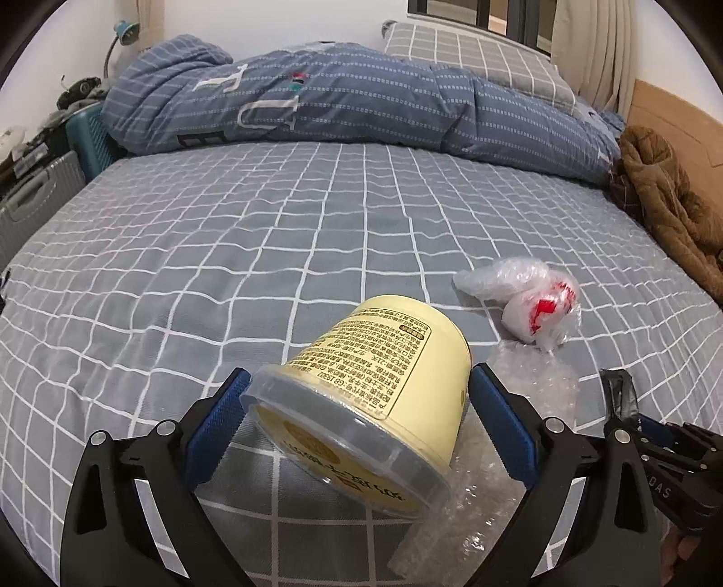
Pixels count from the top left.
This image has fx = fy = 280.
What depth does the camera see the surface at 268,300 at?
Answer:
Around 201 mm.
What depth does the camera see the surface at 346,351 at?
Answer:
Around 93 mm.
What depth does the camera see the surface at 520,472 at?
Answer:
Around 60 mm.
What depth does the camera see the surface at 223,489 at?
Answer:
Around 105 mm.
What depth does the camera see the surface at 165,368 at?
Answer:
Around 148 mm.
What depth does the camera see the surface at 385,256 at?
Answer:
Around 254 mm.
